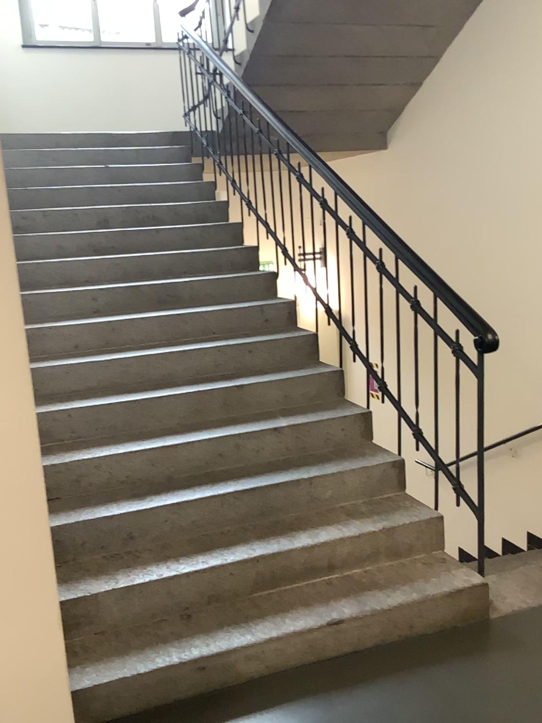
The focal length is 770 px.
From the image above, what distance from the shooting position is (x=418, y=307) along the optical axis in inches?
131

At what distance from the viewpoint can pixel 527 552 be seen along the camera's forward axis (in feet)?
10.9

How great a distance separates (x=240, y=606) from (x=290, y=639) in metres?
0.25

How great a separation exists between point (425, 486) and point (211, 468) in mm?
952

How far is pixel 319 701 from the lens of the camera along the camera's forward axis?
96.6 inches

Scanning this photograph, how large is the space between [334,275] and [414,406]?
97cm

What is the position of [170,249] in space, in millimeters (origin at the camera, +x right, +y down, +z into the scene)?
(-623, -696, 4820)

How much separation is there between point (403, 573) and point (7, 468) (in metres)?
1.86

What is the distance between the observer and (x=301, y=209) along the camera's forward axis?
4.47 m

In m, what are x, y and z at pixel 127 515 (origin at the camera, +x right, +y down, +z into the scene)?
(-0.57, 0.61, 3.06)

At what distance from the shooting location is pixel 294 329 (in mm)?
4327

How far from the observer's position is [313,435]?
11.7 feet

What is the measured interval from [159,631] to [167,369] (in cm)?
150

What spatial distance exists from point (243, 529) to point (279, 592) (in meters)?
0.30

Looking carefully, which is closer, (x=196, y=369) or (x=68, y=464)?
(x=68, y=464)

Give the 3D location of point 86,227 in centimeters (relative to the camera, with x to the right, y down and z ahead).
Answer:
(-116, -84, 489)

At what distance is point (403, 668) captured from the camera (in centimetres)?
260

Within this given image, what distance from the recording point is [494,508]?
11.7 ft

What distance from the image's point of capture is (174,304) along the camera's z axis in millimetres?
4358
